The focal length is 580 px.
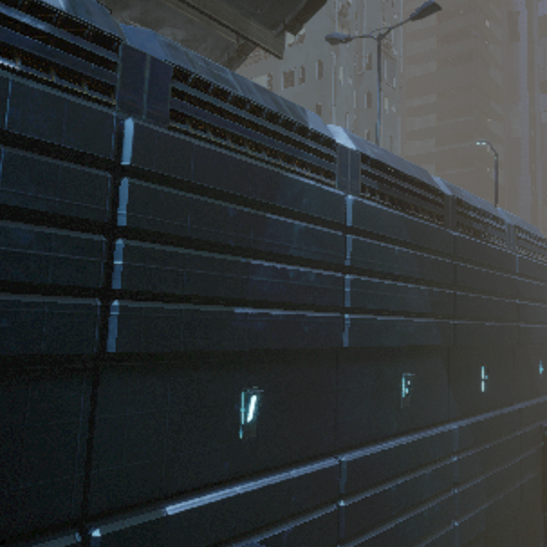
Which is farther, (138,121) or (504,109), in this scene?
(504,109)

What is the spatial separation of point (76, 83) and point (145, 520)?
6657 mm

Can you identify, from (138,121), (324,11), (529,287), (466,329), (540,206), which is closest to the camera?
(138,121)

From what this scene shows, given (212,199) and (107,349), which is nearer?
(107,349)

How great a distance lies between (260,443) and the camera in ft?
37.2

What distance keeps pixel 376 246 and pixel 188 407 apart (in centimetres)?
649

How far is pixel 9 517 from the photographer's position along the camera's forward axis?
7949 millimetres

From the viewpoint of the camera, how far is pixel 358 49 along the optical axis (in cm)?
4256

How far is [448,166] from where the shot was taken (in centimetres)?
6071

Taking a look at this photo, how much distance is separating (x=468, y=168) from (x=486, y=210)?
40740 millimetres

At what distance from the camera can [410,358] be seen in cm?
1582

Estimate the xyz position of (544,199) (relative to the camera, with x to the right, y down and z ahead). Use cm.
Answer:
(3235, -889, 6490)

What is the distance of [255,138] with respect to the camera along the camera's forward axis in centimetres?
1178

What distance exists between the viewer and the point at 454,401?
17.8 metres

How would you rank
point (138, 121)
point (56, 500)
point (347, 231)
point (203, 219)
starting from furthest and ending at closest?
point (347, 231), point (203, 219), point (138, 121), point (56, 500)

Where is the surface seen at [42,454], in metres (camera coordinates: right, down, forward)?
(-3.00, 2.36, 8.26)

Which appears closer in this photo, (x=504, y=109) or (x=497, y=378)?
(x=497, y=378)

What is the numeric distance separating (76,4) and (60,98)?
6.97 feet

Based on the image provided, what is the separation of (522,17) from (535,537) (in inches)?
2440

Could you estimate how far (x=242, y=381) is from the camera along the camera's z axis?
11.0 meters

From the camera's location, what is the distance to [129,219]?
356 inches

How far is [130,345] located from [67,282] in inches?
53.9

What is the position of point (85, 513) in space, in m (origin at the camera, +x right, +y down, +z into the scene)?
(-2.58, 3.36, 8.76)
